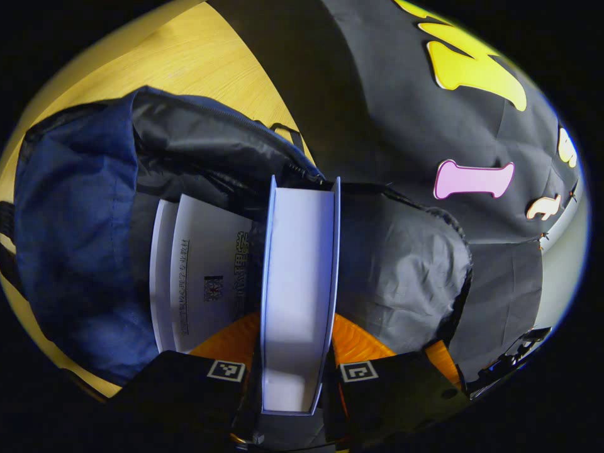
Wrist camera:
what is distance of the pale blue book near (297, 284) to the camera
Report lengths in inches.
Maybe 4.1 inches.
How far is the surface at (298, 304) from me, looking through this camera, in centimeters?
About 10.2 centimeters from the camera.
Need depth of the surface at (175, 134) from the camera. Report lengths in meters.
0.104 meters.
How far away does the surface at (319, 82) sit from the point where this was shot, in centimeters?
29.6 centimeters.
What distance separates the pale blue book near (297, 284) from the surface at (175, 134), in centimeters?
~13.8 centimeters
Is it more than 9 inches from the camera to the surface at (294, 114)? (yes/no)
yes
